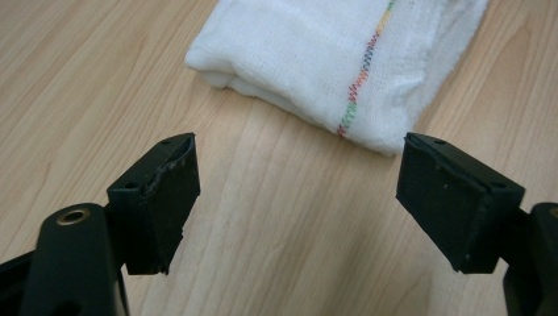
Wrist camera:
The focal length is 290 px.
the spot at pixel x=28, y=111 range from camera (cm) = 21.5
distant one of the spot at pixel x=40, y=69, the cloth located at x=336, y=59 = spot at pixel x=40, y=69
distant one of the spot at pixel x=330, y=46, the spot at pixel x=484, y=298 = spot at pixel x=330, y=46
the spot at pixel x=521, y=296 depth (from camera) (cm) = 6.4
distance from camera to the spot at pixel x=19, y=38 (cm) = 25.2
